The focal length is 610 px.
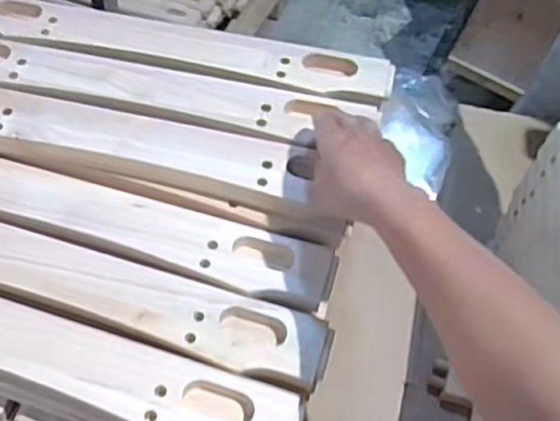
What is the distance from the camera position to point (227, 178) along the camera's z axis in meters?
0.577

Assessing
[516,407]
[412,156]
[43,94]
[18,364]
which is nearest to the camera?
[516,407]

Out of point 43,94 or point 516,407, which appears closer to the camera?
point 516,407

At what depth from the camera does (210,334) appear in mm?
506

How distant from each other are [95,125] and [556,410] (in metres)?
0.470

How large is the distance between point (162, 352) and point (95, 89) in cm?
29.5

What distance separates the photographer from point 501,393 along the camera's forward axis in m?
0.311

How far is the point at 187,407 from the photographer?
464 mm

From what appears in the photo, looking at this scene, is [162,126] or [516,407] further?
[162,126]

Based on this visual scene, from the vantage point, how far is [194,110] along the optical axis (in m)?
0.628

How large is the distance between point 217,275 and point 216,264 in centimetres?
1.1

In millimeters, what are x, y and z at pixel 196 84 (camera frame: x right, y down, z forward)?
(-90, -130, 651)

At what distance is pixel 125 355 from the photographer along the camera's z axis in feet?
1.583

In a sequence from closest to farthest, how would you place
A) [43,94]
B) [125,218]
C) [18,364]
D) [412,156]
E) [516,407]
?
[516,407] → [18,364] → [125,218] → [43,94] → [412,156]

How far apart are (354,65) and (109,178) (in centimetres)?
28.2

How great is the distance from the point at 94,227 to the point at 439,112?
0.447 m

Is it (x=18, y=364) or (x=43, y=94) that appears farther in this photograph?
(x=43, y=94)

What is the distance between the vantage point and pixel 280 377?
1.598 ft

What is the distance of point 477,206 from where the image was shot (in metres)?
0.765

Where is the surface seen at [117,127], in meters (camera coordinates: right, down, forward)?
(-0.162, -0.081, 0.598)

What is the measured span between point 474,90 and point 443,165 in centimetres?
95.4

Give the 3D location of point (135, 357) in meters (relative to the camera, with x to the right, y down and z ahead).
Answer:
(-0.119, 0.121, 0.482)

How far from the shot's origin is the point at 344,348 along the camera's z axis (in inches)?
24.57
